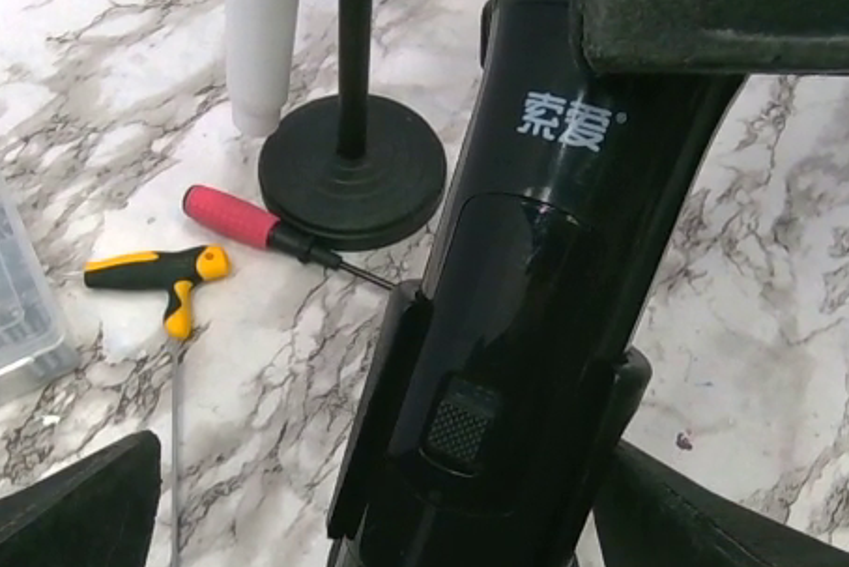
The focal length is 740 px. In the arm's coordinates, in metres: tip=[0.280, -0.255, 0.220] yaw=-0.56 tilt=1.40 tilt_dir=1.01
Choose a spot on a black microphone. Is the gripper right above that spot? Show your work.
Black microphone: at (494, 371)
Spot straight below the gripper: (373, 454)
Gap right in the picture ≈ 0.020 m
Gap up in the picture ≈ -0.004 m
Picture right, in the arm's axes = (cos(yaw), sin(yaw)) = (cos(-0.56), sin(-0.56)) = (0.847, -0.531)
Picture up, in the arm's axes = (-sin(yaw), cos(yaw)) = (0.531, 0.847)
Move = gap right · picture right + gap up · picture up = 0.020 · (0.847, -0.531) + (-0.004) · (0.531, 0.847) = (0.015, -0.014) m
Goal = tip + move = (0.280, -0.255) + (0.015, -0.014) = (0.295, -0.269) m
Length of the move = √(0.015² + (-0.014)²) = 0.021 m
Lined up (within 0.02 m)? 0.021 ≥ 0.02, so no
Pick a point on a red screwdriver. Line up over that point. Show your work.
Red screwdriver: at (242, 221)
Spot straight below the gripper: (373, 454)
Gap right in the picture ≈ -0.084 m
Gap up in the picture ≈ 0.214 m
Picture right, in the arm's axes = (cos(yaw), sin(yaw)) = (cos(-0.56), sin(-0.56)) = (0.847, -0.531)
Picture up, in the arm's axes = (-sin(yaw), cos(yaw)) = (0.531, 0.847)
Move = gap right · picture right + gap up · picture up = -0.084 · (0.847, -0.531) + 0.214 · (0.531, 0.847) = (0.042, 0.226) m
Goal = tip + move = (0.280, -0.255) + (0.042, 0.226) = (0.322, -0.029) m
Length of the move = √(0.042² + 0.226²) = 0.230 m
Already lined up (within 0.02 m)? 0.230 ≥ 0.02, so no
